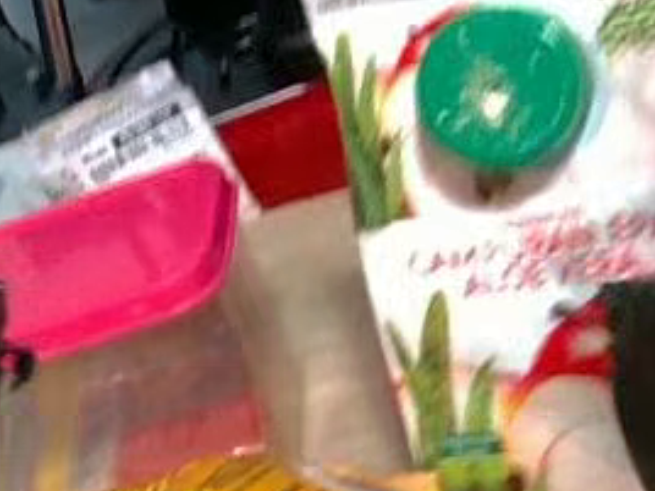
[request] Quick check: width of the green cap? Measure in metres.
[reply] 0.030
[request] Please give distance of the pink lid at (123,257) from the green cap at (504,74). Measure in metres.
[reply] 0.100
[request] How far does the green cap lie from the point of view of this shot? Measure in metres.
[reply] 0.172
